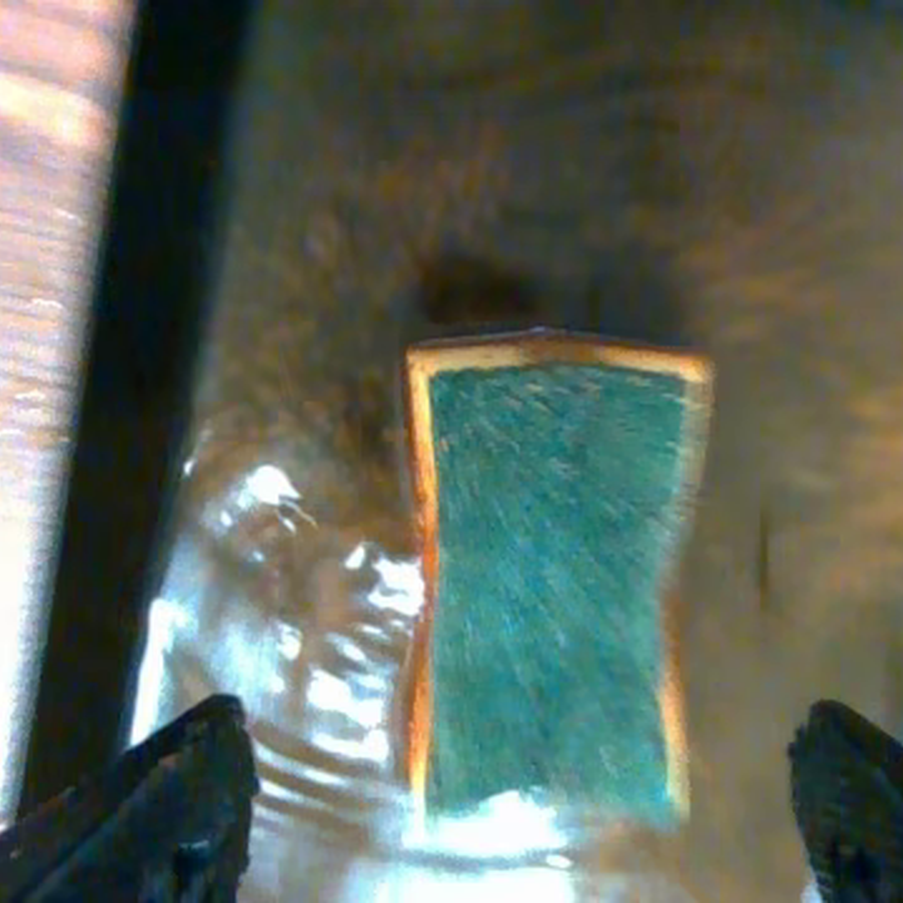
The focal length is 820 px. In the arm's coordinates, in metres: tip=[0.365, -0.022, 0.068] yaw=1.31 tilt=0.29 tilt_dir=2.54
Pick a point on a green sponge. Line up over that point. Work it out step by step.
Green sponge: pixel (550, 565)
Going straight down, the gripper lands at: (492, 588)
Offset right in the image ≈ 0.010 m
Offset up in the image ≈ 0.005 m
Image right, in the arm's axes = (cos(yaw), sin(yaw)) = (cos(1.31), sin(1.31)) = (0.258, 0.966)
Image up, in the arm's axes = (-sin(yaw), cos(yaw)) = (-0.966, 0.258)
Move = offset right × image right + offset up × image up = 0.010 × (0.258, 0.966) + 0.005 × (-0.966, 0.258) = (-0.002, 0.011) m
New position = tip + move = (0.365, -0.022) + (-0.002, 0.011) = (0.363, -0.011) m
Length of the move = √((-0.002)² + 0.011²) = 0.011 m
Already lined up (within 0.02 m)? 0.011 < 0.02, so yes
